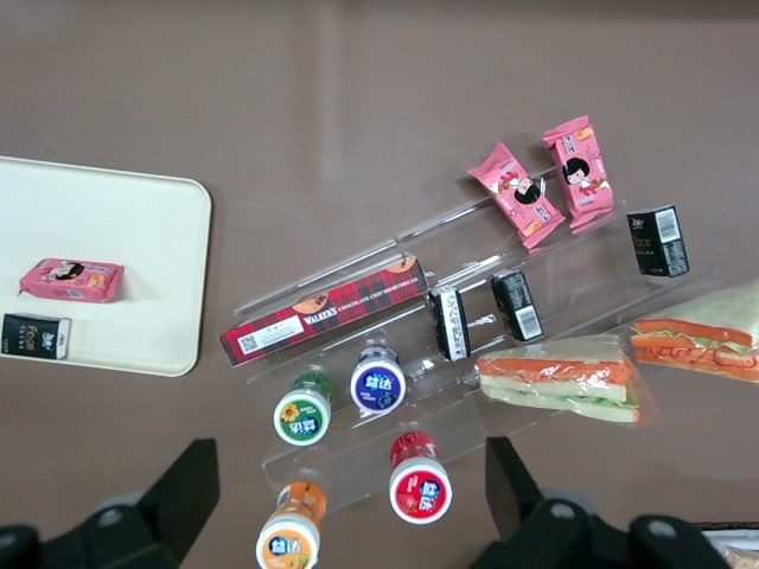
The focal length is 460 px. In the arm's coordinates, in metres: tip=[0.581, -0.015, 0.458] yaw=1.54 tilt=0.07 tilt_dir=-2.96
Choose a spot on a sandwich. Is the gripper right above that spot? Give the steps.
Sandwich: pixel (581, 376)
Spot straight below the gripper: (384, 304)
Offset right in the image ≈ 0.173 m
Offset up in the image ≈ -0.042 m
Image right, in the arm's axes = (cos(yaw), sin(yaw)) = (cos(1.54), sin(1.54)) = (0.031, 1.000)
Image up, in the arm's axes = (-sin(yaw), cos(yaw)) = (-1.000, 0.031)
Move = offset right × image right + offset up × image up = 0.173 × (0.031, 1.000) + (-0.042) × (-1.000, 0.031) = (0.047, 0.172) m
Goal = tip + move = (0.581, -0.015) + (0.047, 0.172) = (0.628, 0.157) m
Distance to move = √(0.047² + 0.172²) = 0.178 m
Lined up (within 0.02 m)? 0.178 ≥ 0.02, so no
